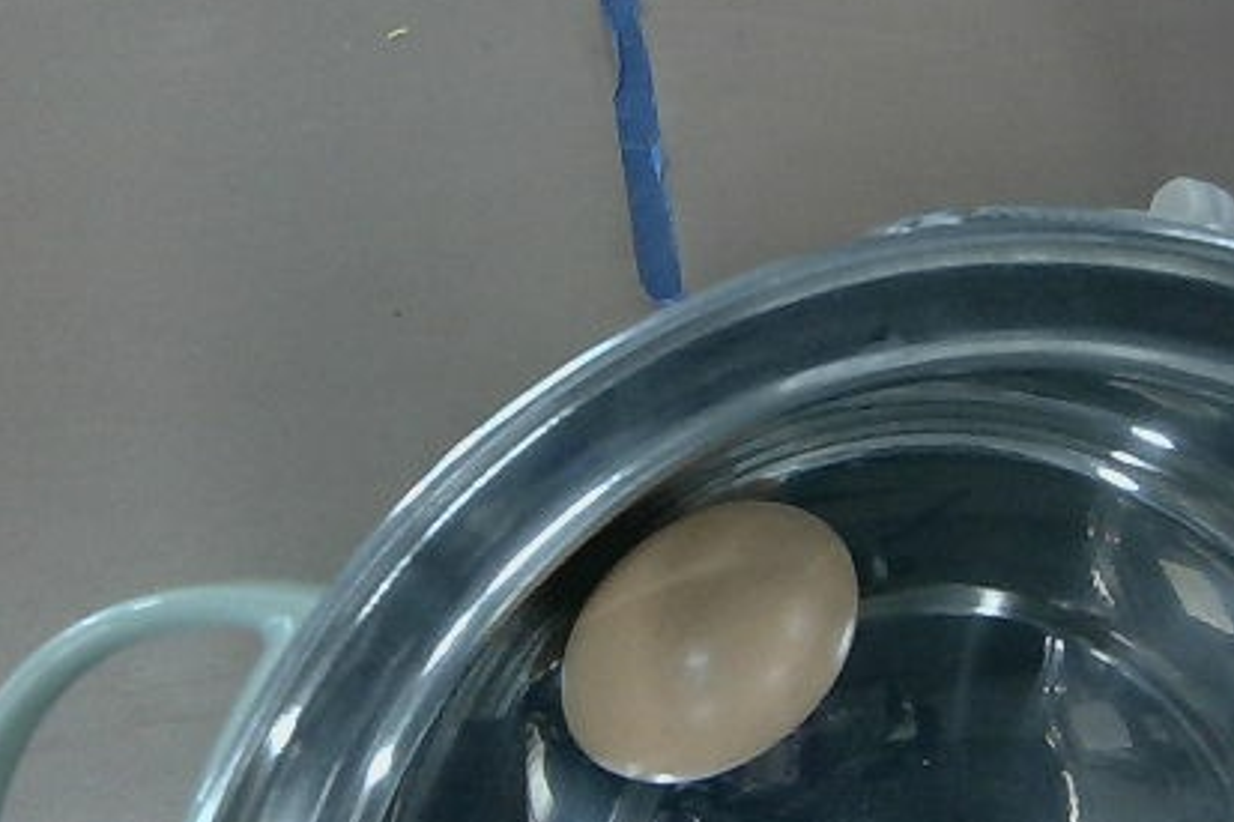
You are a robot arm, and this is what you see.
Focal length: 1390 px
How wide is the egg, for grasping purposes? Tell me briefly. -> The egg is roughly 0.058m across.
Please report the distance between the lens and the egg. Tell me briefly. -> Relative to the camera, the egg sits at a depth of 0.238m.
